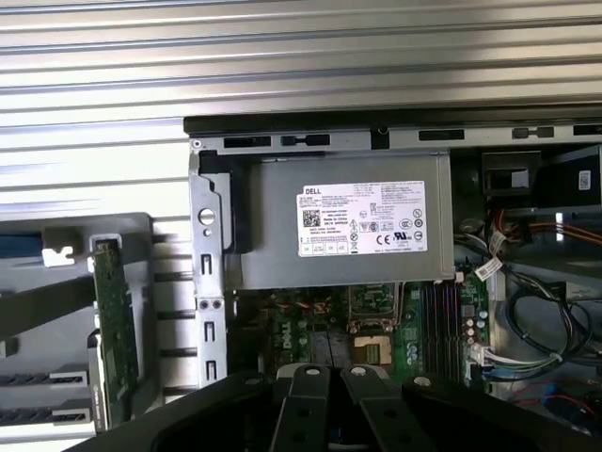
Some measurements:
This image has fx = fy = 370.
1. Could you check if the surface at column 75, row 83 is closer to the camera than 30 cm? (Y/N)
N
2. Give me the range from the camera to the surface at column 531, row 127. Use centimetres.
The camera is 21.5 cm from the surface at column 531, row 127.
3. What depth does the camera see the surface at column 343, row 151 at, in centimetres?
Looks like 21.4 cm.
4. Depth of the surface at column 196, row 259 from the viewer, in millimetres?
It's about 207 mm away.
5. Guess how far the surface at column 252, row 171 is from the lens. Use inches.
Somewhere near 8.7 in.
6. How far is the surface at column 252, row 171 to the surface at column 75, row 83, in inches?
~10.8 in
